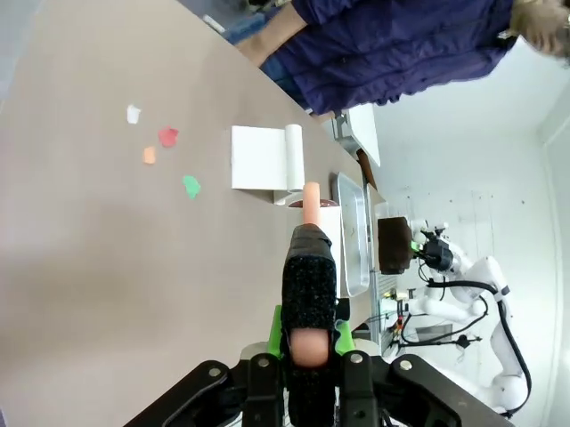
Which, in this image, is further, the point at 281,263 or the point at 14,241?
the point at 281,263

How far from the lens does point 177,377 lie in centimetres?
33.2

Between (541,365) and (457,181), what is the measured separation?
2520 mm

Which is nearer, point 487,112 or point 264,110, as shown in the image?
point 264,110

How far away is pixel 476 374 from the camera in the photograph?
9.761 ft

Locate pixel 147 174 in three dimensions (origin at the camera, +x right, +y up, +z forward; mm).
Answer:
(-155, 49, 337)

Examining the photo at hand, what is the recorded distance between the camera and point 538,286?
279.4cm

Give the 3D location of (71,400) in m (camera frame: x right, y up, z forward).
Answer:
(-0.192, -0.164, 0.210)

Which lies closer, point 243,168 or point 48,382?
point 48,382

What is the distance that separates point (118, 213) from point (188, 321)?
156mm

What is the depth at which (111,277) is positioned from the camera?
28.1 cm

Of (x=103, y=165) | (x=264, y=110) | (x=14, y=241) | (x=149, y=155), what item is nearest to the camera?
(x=14, y=241)

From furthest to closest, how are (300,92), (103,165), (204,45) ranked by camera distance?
(300,92), (204,45), (103,165)

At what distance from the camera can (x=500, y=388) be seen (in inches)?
29.02

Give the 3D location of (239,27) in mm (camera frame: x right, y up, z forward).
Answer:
(-124, 513, 754)

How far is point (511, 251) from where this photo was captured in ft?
9.818

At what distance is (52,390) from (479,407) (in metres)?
0.301

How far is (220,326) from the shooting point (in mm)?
418

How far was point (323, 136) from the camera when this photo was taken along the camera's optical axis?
894 millimetres

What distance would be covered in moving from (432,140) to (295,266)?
12.817 ft

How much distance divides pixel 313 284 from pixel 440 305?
6.862 feet

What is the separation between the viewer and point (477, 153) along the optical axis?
3.216 metres

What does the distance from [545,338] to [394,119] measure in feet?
10.211
